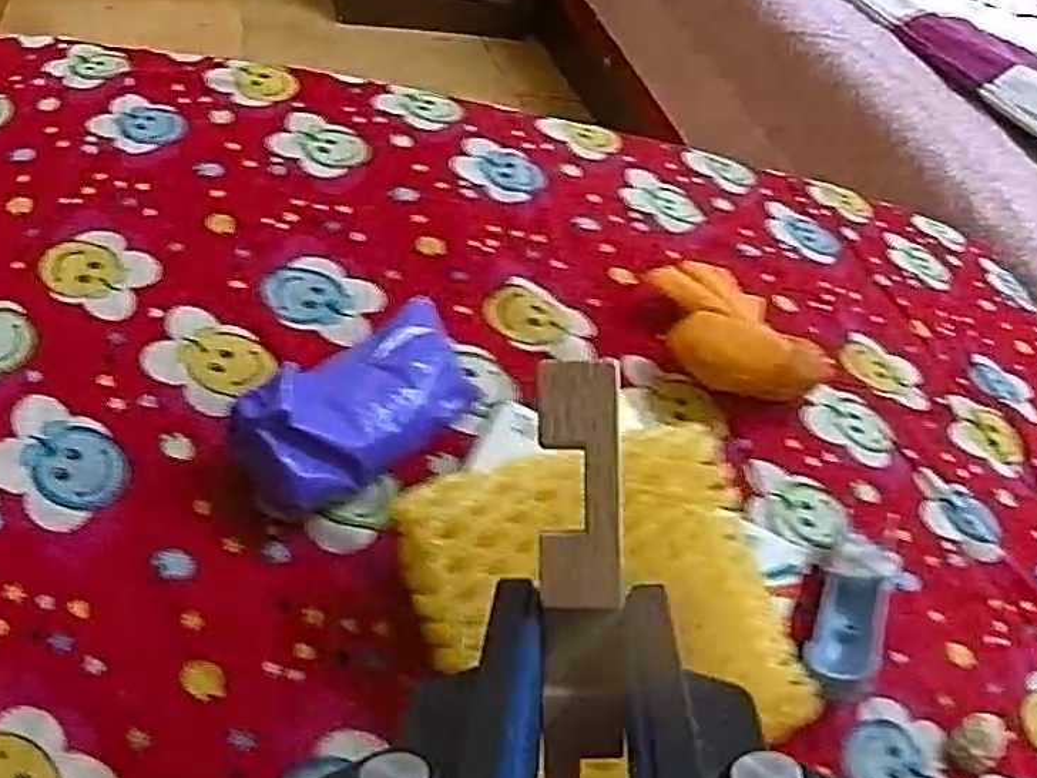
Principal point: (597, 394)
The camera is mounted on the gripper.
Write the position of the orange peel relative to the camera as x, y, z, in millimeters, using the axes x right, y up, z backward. 48, 16, -283
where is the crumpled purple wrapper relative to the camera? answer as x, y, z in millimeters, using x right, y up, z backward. -59, -9, -211
